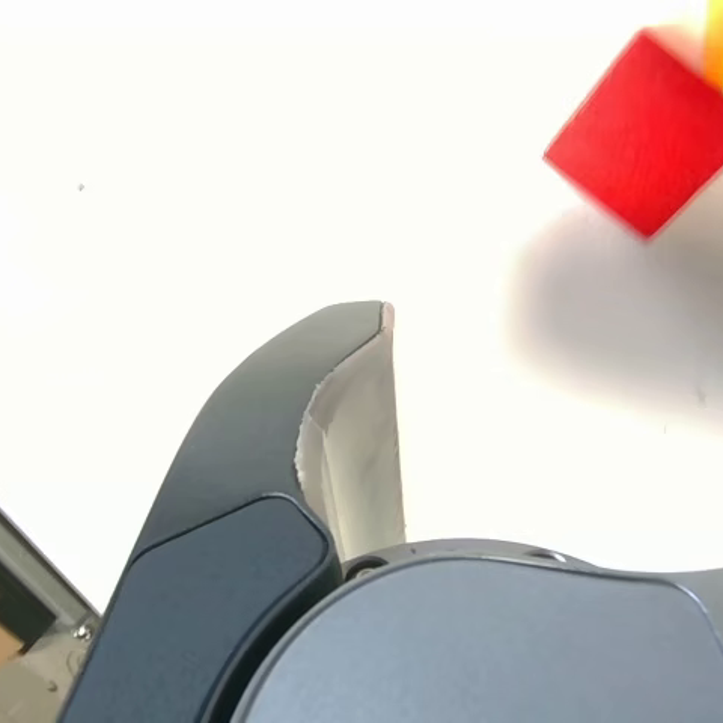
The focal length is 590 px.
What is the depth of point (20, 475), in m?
0.397
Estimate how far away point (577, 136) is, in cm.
15.8
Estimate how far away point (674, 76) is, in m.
0.146
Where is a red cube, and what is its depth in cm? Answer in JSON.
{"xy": [655, 131], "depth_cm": 15.2}
